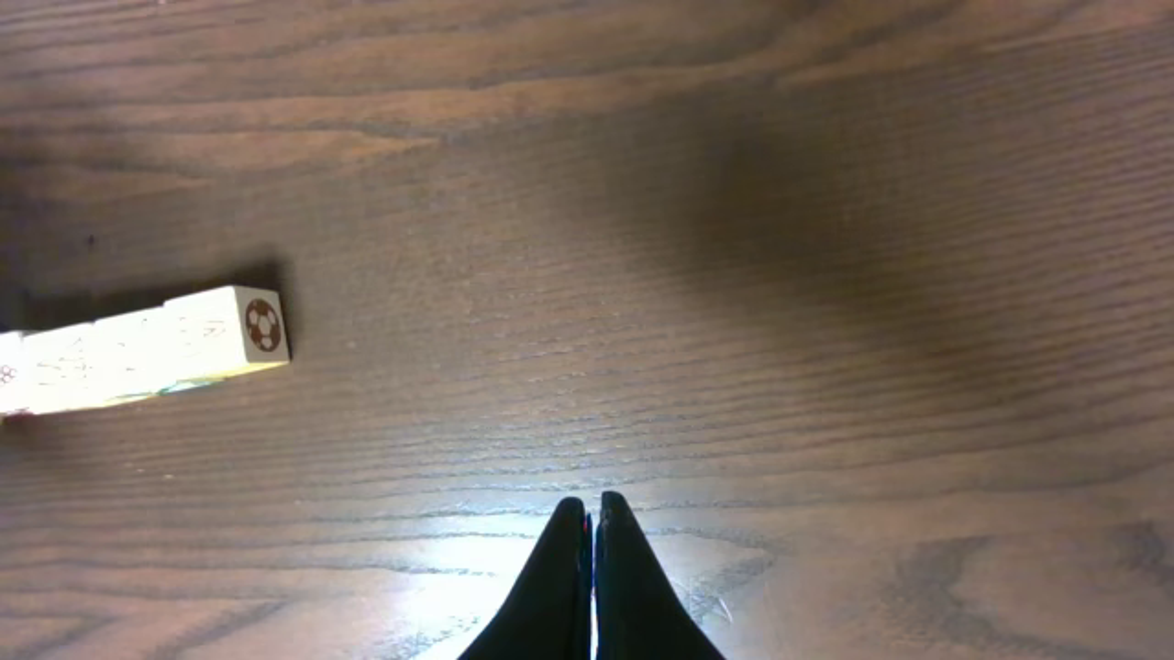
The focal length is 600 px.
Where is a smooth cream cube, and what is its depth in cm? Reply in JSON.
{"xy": [230, 323], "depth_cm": 21.9}
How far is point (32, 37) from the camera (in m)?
0.267
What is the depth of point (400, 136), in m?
0.246
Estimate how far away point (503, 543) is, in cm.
23.4
